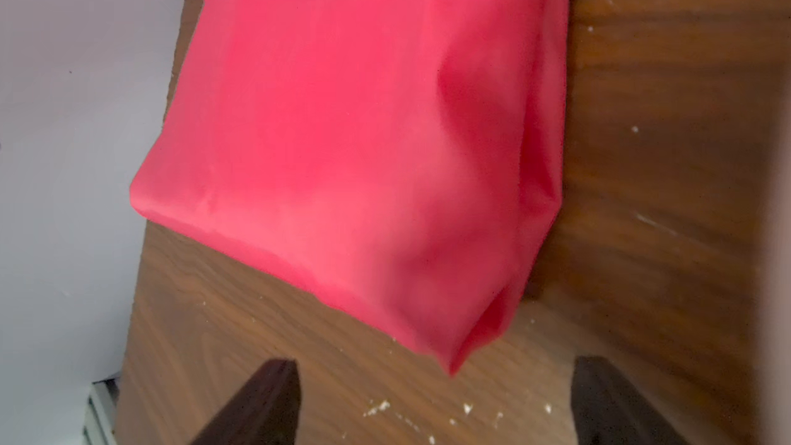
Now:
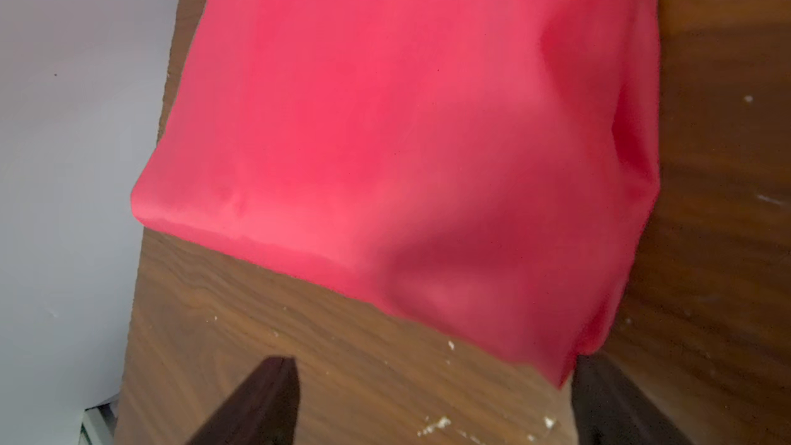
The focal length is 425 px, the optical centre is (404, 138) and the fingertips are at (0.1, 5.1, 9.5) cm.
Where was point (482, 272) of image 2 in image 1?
[388, 275]
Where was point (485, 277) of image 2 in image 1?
[390, 278]
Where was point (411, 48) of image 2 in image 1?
[346, 78]
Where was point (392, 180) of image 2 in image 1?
[328, 189]
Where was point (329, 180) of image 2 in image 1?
[282, 185]
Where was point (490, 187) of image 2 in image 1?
[395, 203]
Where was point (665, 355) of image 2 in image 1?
[559, 353]
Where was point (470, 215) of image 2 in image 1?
[378, 226]
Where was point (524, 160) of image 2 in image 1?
[423, 181]
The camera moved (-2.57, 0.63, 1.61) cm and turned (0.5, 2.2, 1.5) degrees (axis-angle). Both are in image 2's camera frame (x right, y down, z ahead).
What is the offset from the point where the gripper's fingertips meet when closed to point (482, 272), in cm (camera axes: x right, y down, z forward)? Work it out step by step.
Same point in image 1: (388, 275)
Lens distortion: small
With the camera's turn undone = (388, 275) rotated by (-0.5, -2.2, -1.5) degrees = (375, 280)
Disparity in x = 375 - 482 = -107 px
Pixels from centre = 375 - 404 = -29 px
Depth = (focal length * move right - pixels from centre * move ahead) / disparity = (425 * (-2.57) - (-29) * 1.61) / (-107) = (-1092.25 - (-46.69)) / (-107) = -1045.56 / (-107) = 9.8 cm
Right of the camera ~ 1.8 cm
Down from the camera ~ 2.9 cm
Offset = (right, down, depth) - fingertips = (1.8, 2.9, 9.8) - (0.1, 5.1, 9.5) = (1.7, -2.2, 0.3) cm
Would closing now pinch that exact spot? no
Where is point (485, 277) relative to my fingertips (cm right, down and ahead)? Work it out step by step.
Same point in image 1: (390, 278)
Lens distortion: small
With the camera's turn undone = (390, 278) rotated by (-0.5, -2.2, -1.5) degrees = (377, 283)
Disparity in x = 377 - 485 = -108 px
Pixels from centre = 377 - 404 = -27 px
Depth = (focal length * move right - pixels from centre * move ahead) / disparity = (425 * (-2.57) - (-27) * 1.61) / (-108) = (-1092.25 - (-43.47)) / (-108) = -1048.78 / (-108) = 9.7 cm
Right of the camera ~ 1.9 cm
Down from the camera ~ 2.9 cm
Offset = (right, down, depth) - fingertips = (1.9, 2.9, 9.7) - (0.1, 5.1, 9.5) = (1.8, -2.2, 0.2) cm
Would closing now pinch that exact spot? no
